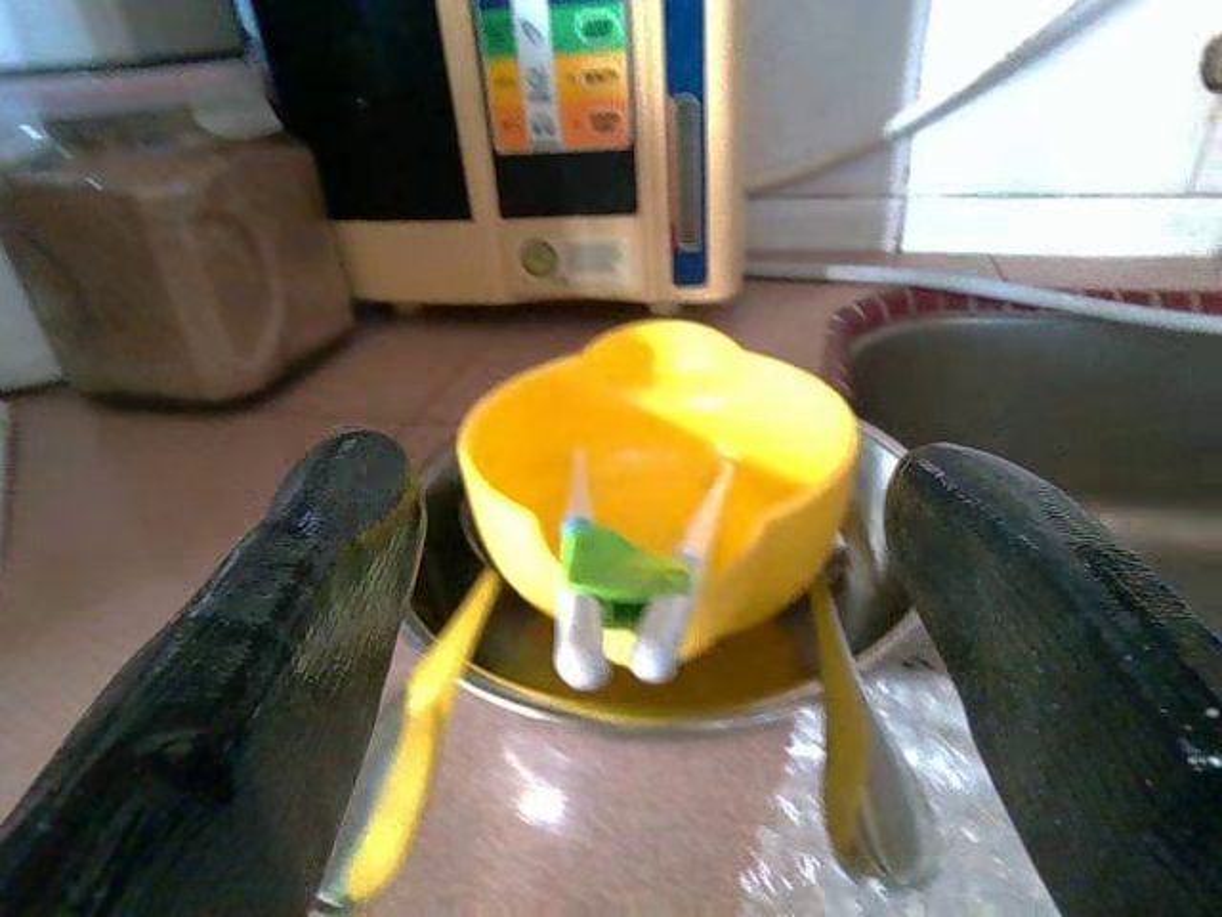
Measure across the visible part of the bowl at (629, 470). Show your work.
Actual size ≈ 10.8 cm
Edges: (467, 415), (832, 540)
Size in the image = √((832 − 467)² + (540 − 415)²) = 386 px
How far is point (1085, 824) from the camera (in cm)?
6.6
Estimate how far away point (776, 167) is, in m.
0.50
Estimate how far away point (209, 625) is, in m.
0.06
